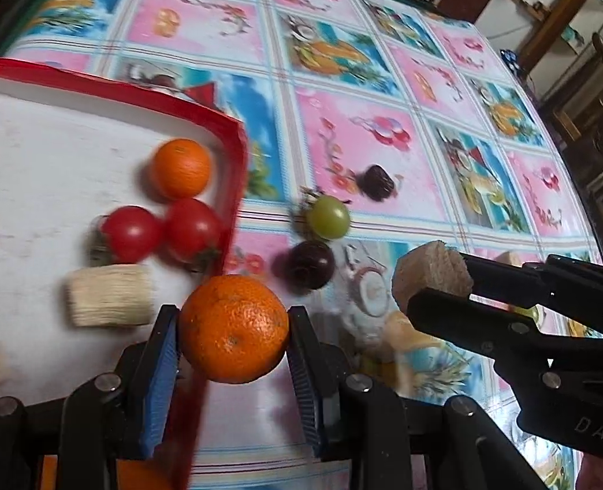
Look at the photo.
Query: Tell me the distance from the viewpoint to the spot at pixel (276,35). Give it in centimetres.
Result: 31.4
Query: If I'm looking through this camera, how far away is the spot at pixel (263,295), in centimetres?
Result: 11.4
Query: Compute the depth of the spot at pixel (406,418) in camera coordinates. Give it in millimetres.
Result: 73
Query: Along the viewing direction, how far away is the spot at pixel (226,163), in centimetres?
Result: 21.2
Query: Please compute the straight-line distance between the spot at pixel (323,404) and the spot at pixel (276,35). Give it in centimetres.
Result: 34.1
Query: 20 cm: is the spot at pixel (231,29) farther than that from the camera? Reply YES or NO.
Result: YES
